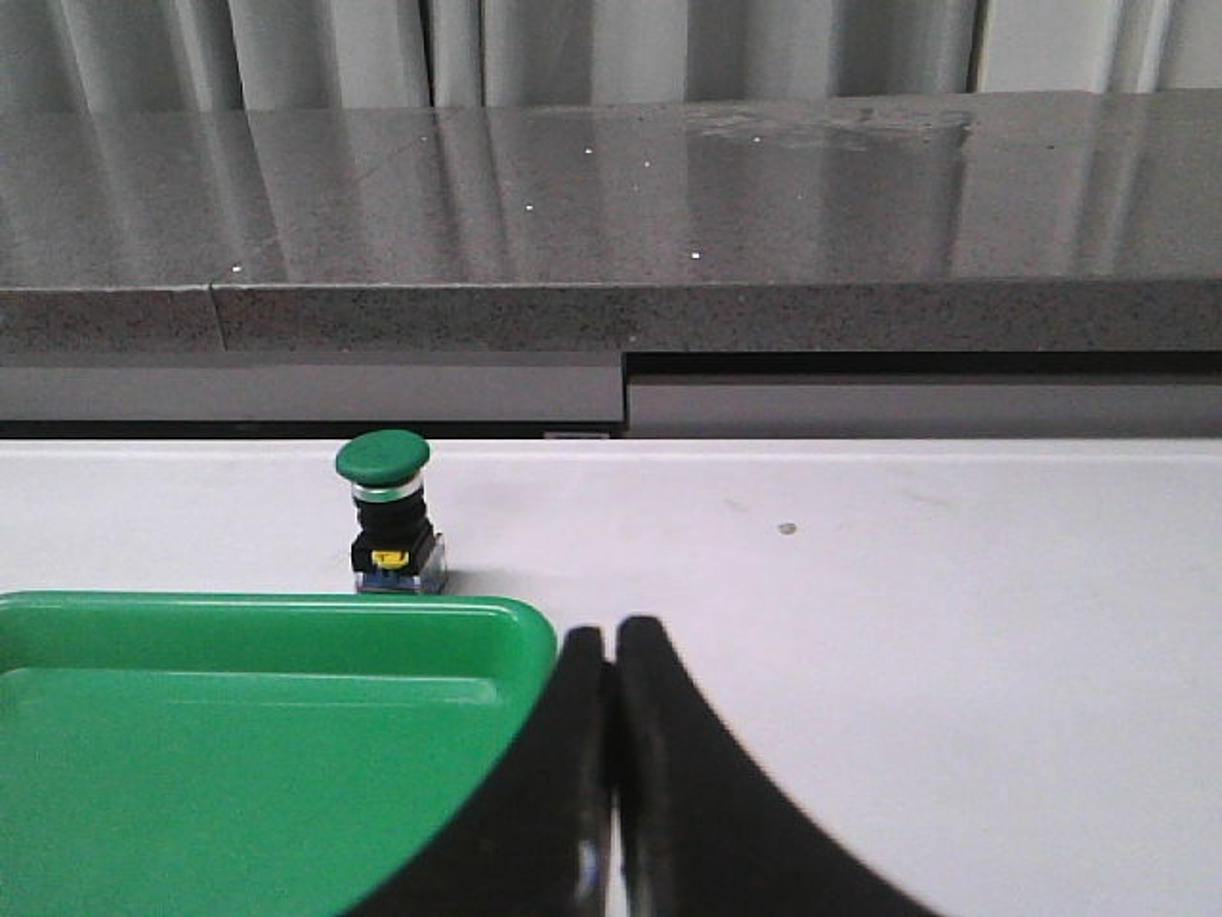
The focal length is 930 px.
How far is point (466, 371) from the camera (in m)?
0.544
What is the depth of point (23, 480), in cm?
54.0
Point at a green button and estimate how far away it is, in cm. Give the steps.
Location: (388, 457)
Opposite edges: (337, 458), (426, 458)
Size in the image = 426 - 337 = 89 px
True size ≈ 3.6 cm
Distance = focal length * true size / size in the image = 930 * 3.6 / 89 = 37.6 cm
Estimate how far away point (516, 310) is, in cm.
50.6
